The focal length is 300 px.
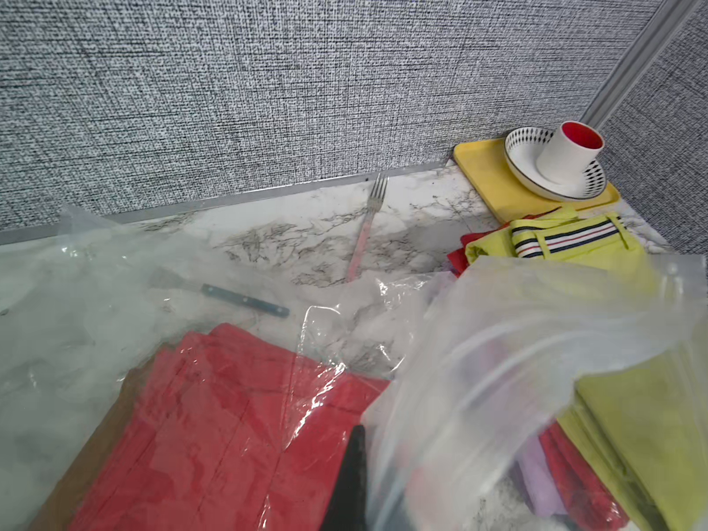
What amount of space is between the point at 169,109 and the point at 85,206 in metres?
0.18

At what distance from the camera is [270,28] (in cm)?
36.7

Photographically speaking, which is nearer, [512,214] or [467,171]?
[512,214]

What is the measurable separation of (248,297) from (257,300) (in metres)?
0.01

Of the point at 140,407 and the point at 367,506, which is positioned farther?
the point at 140,407

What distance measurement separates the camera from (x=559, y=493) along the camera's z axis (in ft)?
0.84

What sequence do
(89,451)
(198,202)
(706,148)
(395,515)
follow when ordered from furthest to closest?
(706,148) → (198,202) → (89,451) → (395,515)

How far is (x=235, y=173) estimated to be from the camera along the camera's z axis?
1.578 ft

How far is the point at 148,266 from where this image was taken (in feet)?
1.28

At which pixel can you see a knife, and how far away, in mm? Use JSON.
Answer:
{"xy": [244, 299], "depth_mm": 383}

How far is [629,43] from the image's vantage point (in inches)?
22.42

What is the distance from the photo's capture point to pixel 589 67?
581 millimetres

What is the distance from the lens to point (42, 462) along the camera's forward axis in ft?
0.91

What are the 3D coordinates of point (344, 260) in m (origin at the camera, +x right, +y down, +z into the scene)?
(-0.013, -0.006, 0.435)

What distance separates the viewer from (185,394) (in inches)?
10.42

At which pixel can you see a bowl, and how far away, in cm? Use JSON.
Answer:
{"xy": [521, 143], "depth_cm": 61.3}

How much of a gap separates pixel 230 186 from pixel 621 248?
0.56 metres

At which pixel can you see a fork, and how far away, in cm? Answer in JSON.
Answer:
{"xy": [369, 220], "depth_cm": 47.8}

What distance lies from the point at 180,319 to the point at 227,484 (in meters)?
0.19

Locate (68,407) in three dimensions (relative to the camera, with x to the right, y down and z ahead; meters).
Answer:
(-0.285, 0.133, 0.301)

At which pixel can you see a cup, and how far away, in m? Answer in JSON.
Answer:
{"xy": [566, 156], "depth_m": 0.534}

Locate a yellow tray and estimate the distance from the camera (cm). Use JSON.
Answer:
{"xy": [484, 175], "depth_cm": 56.7}
